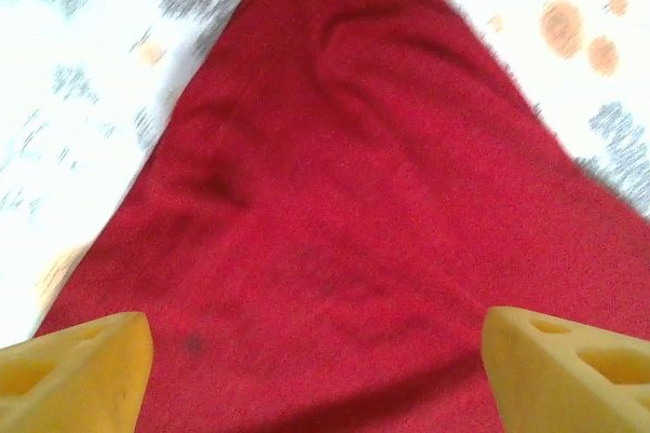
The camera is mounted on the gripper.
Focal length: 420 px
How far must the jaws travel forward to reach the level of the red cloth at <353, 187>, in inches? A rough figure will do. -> 5 in
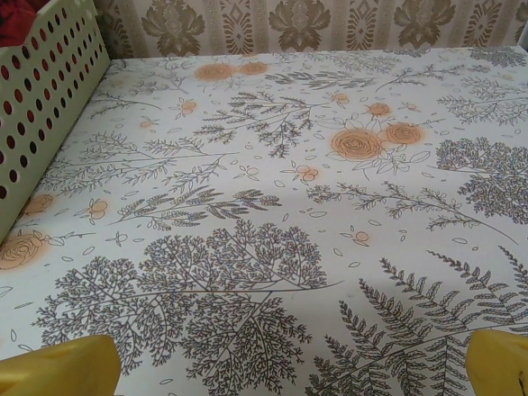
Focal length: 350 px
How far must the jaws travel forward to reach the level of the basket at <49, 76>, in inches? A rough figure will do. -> 8 in
